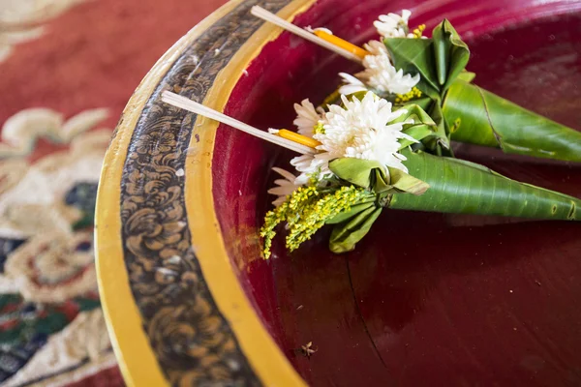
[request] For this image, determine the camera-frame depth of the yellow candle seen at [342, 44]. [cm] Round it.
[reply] 48 centimetres, roughly.
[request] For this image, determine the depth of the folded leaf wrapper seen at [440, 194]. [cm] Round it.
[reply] 45 centimetres, roughly.
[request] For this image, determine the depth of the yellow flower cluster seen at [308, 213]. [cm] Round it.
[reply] 43 centimetres, roughly.
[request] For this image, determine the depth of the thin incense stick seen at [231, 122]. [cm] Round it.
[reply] 41 centimetres, roughly.
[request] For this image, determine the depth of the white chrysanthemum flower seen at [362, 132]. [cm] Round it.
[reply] 41 centimetres, roughly.
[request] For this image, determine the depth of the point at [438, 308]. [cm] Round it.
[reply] 44 centimetres, roughly.
